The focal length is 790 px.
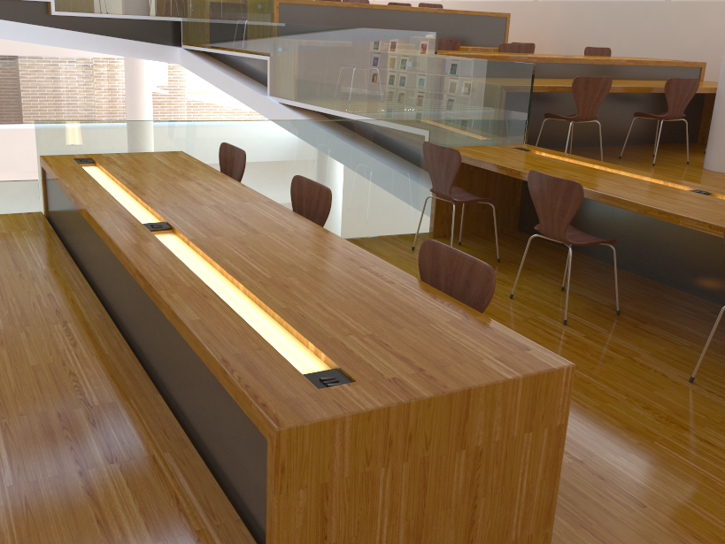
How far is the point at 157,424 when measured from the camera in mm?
2110

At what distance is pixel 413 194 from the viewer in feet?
17.2

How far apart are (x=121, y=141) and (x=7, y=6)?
6563mm

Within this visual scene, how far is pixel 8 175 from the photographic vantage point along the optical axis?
47.4ft

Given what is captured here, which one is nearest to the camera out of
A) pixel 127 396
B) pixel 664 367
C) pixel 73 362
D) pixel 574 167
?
pixel 127 396

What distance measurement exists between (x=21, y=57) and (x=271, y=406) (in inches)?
558

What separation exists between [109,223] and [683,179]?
4.41 meters

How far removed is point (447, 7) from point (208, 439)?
1134 cm

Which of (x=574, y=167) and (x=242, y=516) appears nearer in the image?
(x=242, y=516)

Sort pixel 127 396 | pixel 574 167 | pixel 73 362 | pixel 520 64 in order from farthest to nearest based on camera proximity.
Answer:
pixel 520 64 → pixel 574 167 → pixel 73 362 → pixel 127 396

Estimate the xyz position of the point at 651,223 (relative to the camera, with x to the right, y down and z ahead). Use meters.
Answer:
(1.68, -0.28, 4.54)

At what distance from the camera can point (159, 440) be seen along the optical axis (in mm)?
2032

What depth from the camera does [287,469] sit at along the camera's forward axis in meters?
1.52

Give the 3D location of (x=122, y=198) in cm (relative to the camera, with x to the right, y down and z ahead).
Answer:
(-102, -31, 336)

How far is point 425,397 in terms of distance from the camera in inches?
64.7

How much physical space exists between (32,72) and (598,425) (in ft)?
44.8

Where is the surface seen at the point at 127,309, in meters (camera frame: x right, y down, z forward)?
(-0.79, 0.12, 2.64)

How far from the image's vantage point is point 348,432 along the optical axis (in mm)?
1571

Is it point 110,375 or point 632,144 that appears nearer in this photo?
point 110,375

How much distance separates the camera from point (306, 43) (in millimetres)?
7799

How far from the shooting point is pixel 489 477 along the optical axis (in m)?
1.81

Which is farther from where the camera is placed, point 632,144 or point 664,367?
point 632,144

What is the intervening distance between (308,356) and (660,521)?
121 cm
